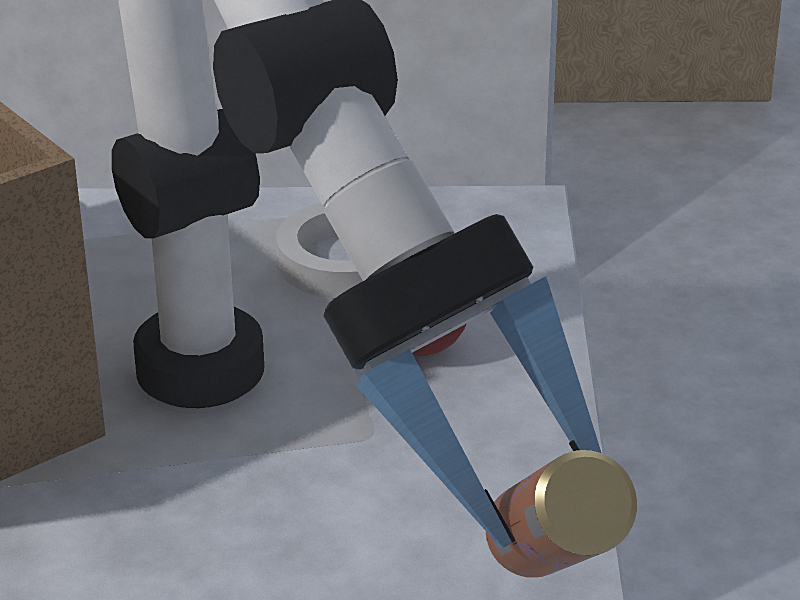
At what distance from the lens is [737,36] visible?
369.6 cm

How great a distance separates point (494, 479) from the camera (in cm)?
131.3

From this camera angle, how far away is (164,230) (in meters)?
1.303

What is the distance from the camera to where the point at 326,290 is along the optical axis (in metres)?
1.498

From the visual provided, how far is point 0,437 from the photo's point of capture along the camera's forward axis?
129.9 cm

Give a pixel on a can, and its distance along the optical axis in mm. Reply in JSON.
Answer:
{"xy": [565, 514], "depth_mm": 975}

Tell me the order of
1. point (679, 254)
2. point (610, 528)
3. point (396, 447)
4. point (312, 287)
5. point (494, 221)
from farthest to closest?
point (679, 254)
point (312, 287)
point (396, 447)
point (494, 221)
point (610, 528)

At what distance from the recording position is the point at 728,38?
3.698 metres

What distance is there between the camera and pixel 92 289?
1513 mm

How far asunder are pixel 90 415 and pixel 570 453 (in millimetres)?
463

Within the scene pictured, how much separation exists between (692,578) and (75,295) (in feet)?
4.987

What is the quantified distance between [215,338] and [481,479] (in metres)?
0.216

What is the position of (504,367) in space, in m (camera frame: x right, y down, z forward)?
(0.076, 0.049, 1.422)

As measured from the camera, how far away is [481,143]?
6.607ft

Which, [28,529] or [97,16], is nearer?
[28,529]

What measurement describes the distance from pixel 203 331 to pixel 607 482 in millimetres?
459

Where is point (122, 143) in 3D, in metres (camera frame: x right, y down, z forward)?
(-0.185, -0.104, 1.302)

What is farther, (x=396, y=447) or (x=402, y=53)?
(x=402, y=53)
